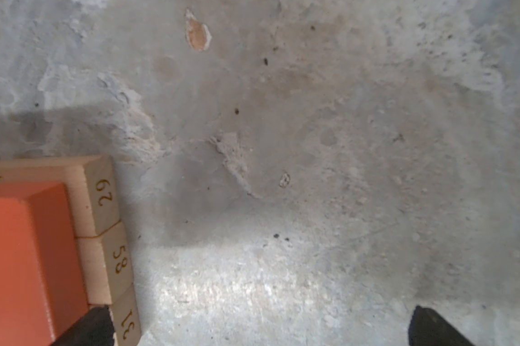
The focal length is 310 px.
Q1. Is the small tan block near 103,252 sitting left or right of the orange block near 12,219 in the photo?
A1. right

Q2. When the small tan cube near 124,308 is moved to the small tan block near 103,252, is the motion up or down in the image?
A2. up

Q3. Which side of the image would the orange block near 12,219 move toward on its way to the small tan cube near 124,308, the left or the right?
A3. right

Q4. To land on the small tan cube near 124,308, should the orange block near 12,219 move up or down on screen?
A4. down

